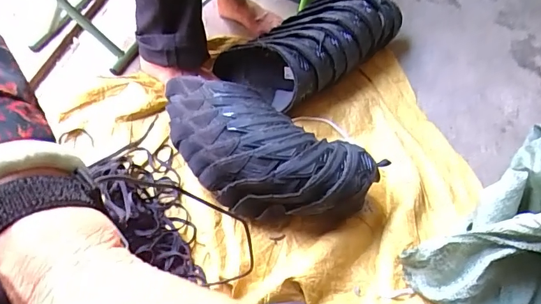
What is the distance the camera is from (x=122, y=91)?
37.70 inches

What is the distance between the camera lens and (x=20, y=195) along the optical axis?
20.6 centimetres

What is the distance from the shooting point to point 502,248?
0.667 metres

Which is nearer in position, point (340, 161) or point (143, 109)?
point (340, 161)

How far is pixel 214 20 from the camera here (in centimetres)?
115.4

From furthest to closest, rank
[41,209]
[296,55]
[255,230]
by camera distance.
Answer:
1. [296,55]
2. [255,230]
3. [41,209]

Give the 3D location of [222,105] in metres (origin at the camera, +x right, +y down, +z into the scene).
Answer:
(-0.085, -0.083, 0.791)

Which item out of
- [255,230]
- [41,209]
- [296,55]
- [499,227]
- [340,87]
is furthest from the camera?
[340,87]

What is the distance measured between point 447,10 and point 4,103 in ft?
4.026

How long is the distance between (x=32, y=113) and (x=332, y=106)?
2.522 ft

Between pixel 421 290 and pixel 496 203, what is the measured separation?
182 mm

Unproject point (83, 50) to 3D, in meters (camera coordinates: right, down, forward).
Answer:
(-0.451, -0.244, 1.062)

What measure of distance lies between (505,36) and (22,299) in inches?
49.34

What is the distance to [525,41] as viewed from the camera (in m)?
1.137

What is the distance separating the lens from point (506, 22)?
1194 millimetres

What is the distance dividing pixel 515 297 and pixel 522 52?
0.679 m

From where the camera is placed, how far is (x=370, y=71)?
1.057 meters

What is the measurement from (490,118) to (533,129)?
0.285ft

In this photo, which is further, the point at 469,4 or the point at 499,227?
the point at 469,4

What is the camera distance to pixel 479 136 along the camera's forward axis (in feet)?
3.108

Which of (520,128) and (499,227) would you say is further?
(520,128)

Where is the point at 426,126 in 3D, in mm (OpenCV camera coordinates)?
(335, -56, 947)

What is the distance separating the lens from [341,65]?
927mm
